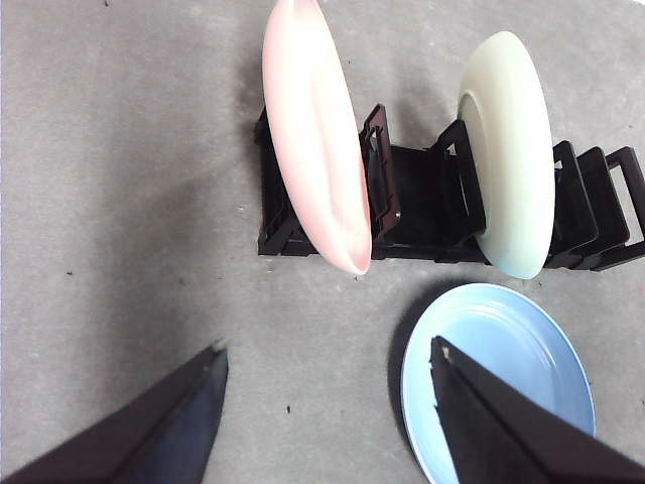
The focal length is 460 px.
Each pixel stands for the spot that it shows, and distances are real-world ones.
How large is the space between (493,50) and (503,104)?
49 mm

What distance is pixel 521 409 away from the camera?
83mm

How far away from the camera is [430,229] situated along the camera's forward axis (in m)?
0.43

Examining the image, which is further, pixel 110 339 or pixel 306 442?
pixel 306 442

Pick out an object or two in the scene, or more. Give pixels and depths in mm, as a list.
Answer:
- rack (414, 201): 440 mm
- blue plate (524, 353): 429 mm

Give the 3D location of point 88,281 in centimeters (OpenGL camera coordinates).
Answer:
(-16.7, -2.7, -31.7)

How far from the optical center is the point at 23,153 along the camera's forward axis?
33.1 centimetres

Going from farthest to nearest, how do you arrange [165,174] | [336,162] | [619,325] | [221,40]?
[619,325] → [221,40] → [165,174] → [336,162]

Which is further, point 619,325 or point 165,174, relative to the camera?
point 619,325

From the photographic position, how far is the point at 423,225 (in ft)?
1.42

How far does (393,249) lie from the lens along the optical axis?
40.4 cm

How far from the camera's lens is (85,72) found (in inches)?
14.60

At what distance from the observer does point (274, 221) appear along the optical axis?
0.34 metres

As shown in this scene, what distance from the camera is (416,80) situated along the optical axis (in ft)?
1.71

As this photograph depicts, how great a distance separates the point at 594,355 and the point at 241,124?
1.381 ft

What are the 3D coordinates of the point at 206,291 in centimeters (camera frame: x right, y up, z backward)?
(-9.4, -3.7, -34.6)

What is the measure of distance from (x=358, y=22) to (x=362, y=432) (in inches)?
16.75

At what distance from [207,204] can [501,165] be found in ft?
0.74
